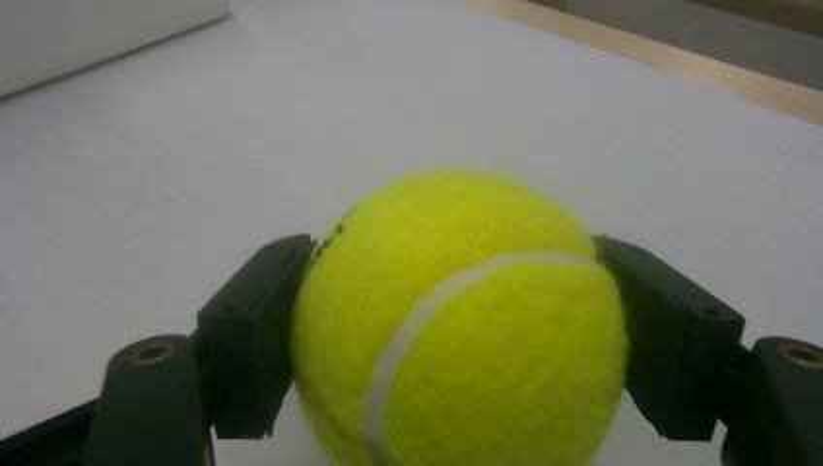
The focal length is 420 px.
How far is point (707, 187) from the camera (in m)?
0.208
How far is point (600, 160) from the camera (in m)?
0.219
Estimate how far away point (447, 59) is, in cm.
28.2
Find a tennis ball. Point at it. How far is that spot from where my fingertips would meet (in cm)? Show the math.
Where the fingertips would meet: at (444, 257), depth ≈ 11.2 cm
Tennis ball: at (459, 332), depth ≈ 6.3 cm
Forward = object depth − fingertip depth = 6.3 − 11.2 = -4.9 cm
Right of the fingertips ≈ -0.2 cm
Down from the fingertips ≈ 0.8 cm
Distance = √(forward² + right² + down²) = √((-4.9)² + (-0.2)² + 0.8²) = 5.0 cm
